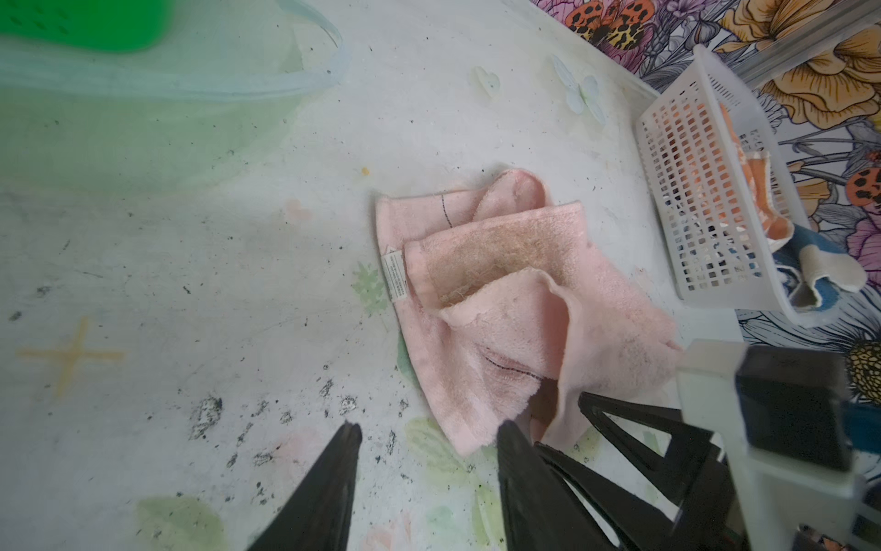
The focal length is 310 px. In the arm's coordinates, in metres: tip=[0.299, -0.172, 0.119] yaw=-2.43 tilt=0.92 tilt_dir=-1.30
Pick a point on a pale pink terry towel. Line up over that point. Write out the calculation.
Pale pink terry towel: at (521, 314)
Where the gripper would land: (337, 414)
Error right in the image ≈ 0.107 m
Error up in the image ≈ 0.057 m
Image right, in the arm's axes = (cos(yaw), sin(yaw)) = (cos(-2.43), sin(-2.43)) = (-0.757, -0.653)
Image up, in the arm's axes = (-sin(yaw), cos(yaw)) = (0.653, -0.757)
Move = error right × image right + error up × image up = 0.107 × (-0.757, -0.653) + 0.057 × (0.653, -0.757) = (-0.044, -0.113) m
New position = tip + move = (0.299, -0.172) + (-0.044, -0.113) = (0.255, -0.285) m
Length of the move = √((-0.044)² + (-0.113)²) = 0.121 m
Lined up to begin with (within 0.02 m)? 0.121 ≥ 0.02, so no
